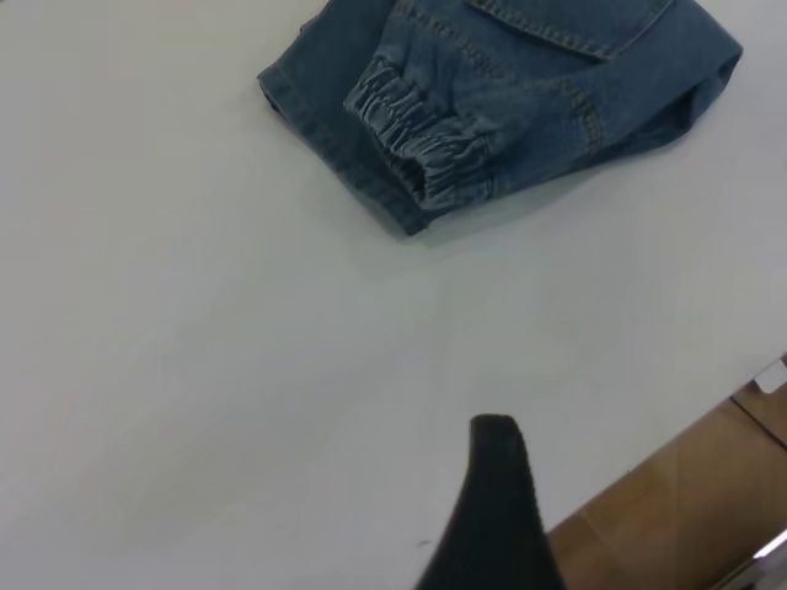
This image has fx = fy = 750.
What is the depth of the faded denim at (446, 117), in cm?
52.8
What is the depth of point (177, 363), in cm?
49.2
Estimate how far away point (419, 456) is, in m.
0.46
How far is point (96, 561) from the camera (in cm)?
44.6
